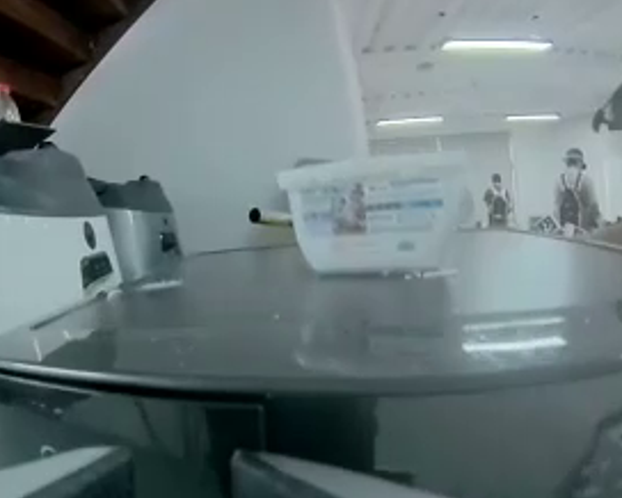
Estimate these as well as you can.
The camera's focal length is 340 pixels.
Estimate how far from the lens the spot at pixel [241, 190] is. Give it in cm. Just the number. 154.4
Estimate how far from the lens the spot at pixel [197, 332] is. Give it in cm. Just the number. 18.7
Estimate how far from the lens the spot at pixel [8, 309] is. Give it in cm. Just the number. 31.6
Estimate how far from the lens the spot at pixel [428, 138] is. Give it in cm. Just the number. 508.3
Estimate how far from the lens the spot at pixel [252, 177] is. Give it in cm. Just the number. 154.9
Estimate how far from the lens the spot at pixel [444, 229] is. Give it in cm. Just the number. 29.7
